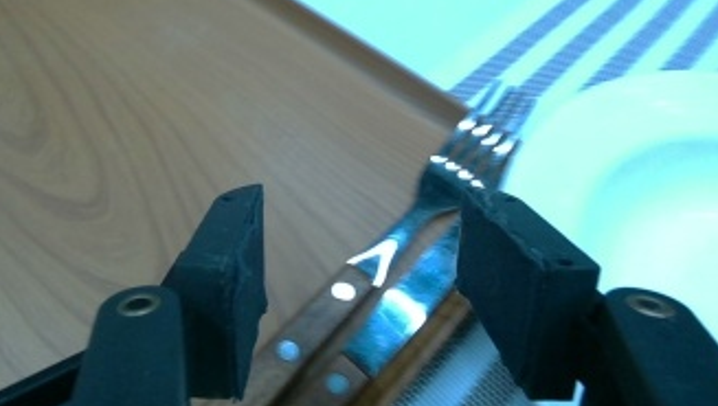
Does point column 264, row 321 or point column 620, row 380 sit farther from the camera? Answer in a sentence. Between point column 264, row 321 and point column 620, row 380, the one lying at greater depth is point column 264, row 321.
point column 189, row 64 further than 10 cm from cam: Yes.
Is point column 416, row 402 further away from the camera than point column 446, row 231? No.
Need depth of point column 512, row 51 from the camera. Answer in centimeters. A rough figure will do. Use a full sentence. The camera's distance to point column 512, row 51 comes out to 26 cm.
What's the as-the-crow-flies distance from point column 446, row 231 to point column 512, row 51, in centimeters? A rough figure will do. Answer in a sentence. The real-world distance between point column 446, row 231 and point column 512, row 51 is approximately 13 cm.
